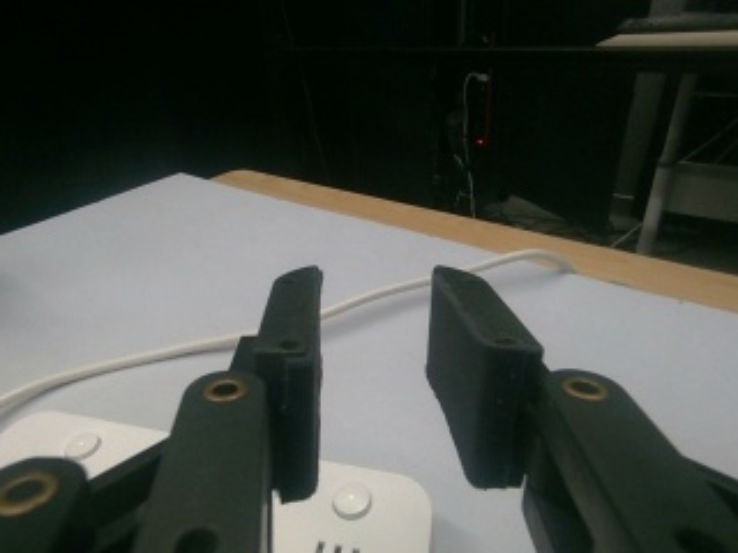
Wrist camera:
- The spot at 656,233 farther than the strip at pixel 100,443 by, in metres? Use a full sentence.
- Subtracting the depth of the strip at pixel 100,443 from that of the spot at 656,233 gives 1.417 m.
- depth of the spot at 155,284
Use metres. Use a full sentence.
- The spot at 155,284 lies at roughly 0.412 m from the camera.
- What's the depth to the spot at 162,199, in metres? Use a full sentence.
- In this image, the depth of the spot at 162,199 is roughly 0.600 m.
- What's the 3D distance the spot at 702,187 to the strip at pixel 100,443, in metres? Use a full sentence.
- The spot at 702,187 and the strip at pixel 100,443 are 1.771 m apart.
